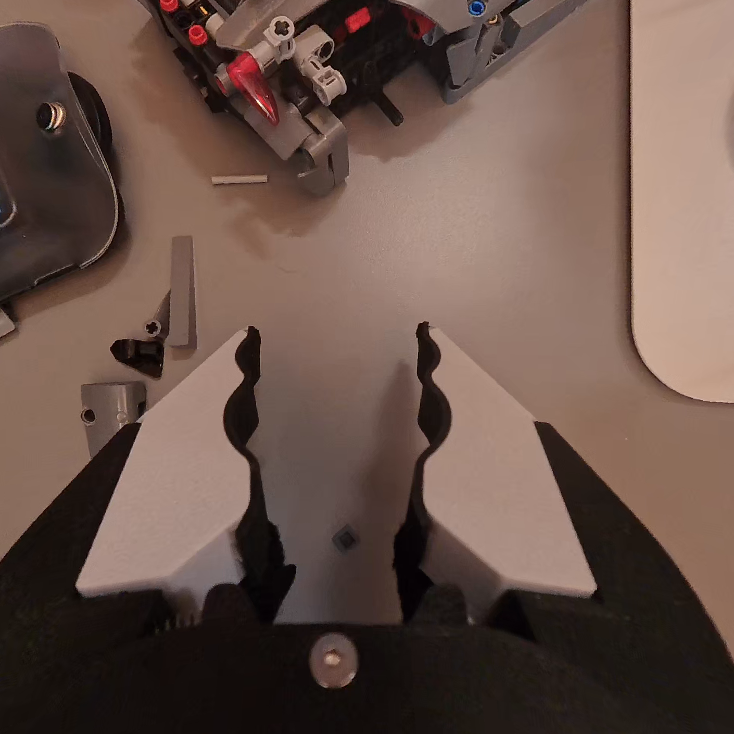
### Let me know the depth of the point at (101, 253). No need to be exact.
0.16 meters

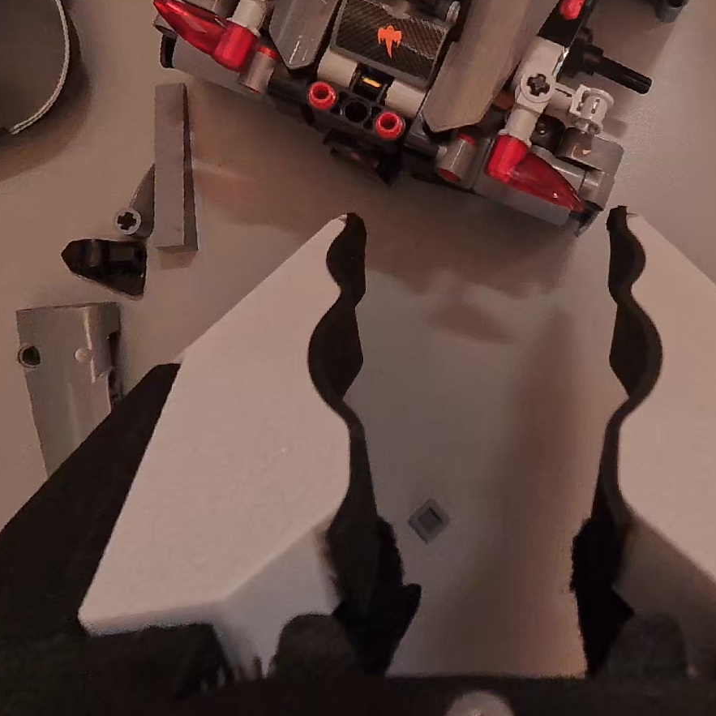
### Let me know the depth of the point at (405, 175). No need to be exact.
0.18 meters

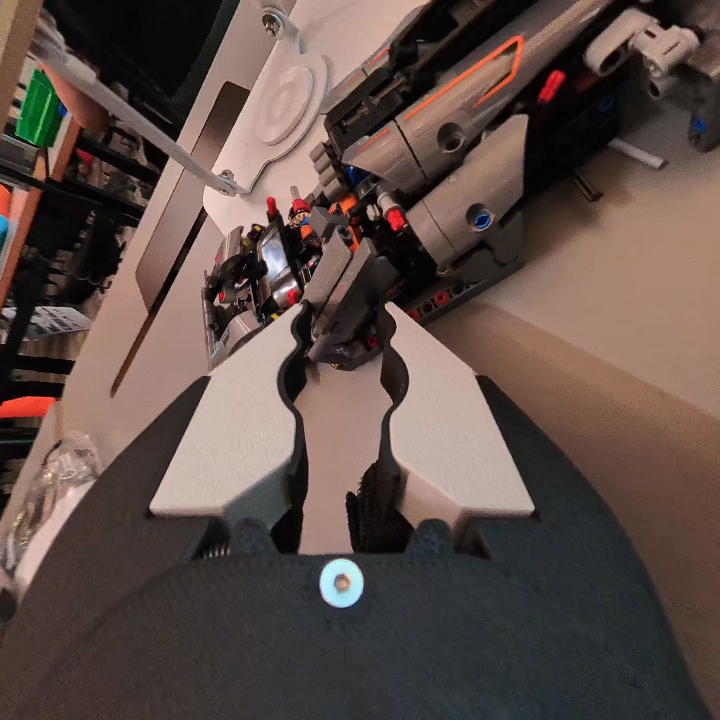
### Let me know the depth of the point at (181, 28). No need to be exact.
0.80 meters

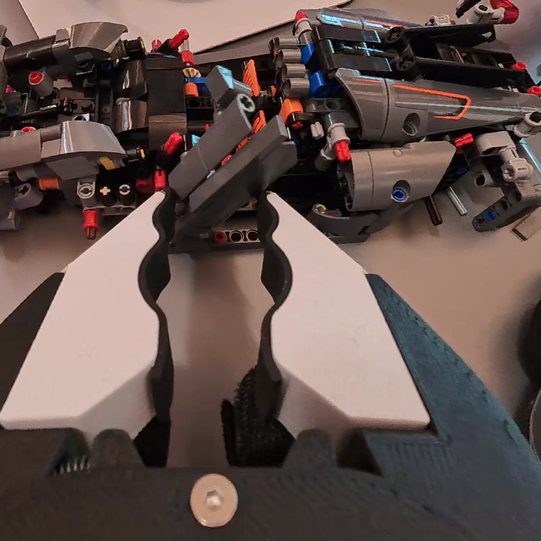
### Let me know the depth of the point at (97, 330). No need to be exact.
0.08 meters

